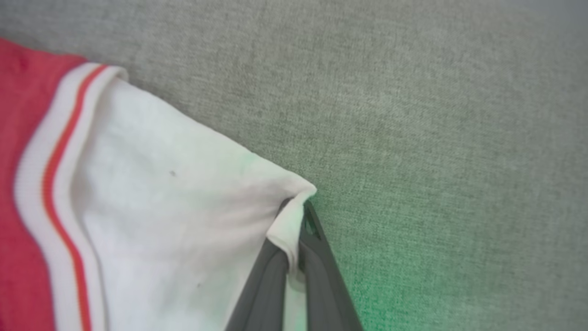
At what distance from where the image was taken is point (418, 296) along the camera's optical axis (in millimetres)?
103

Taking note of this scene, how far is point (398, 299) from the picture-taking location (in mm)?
102

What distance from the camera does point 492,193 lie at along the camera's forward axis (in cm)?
11.0

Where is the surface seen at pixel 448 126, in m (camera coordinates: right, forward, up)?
(0.075, 0.109, 0.018)

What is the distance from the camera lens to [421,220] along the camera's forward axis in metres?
0.104

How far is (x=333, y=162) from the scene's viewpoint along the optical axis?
0.339 ft

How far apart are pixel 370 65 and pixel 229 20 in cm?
7.0

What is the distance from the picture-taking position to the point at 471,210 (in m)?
0.108

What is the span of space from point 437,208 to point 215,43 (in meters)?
0.129

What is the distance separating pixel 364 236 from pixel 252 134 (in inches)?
2.69

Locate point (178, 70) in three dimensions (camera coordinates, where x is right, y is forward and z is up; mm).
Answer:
(-53, 105, 44)

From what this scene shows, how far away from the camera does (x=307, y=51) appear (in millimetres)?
106

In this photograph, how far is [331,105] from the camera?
0.343 feet

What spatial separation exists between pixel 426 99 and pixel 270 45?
0.260 feet

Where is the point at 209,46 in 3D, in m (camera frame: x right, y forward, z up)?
(-0.039, 0.105, 0.055)

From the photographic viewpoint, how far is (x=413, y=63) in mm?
113

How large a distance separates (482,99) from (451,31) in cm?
3.9

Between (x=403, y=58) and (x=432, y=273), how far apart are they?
0.104m
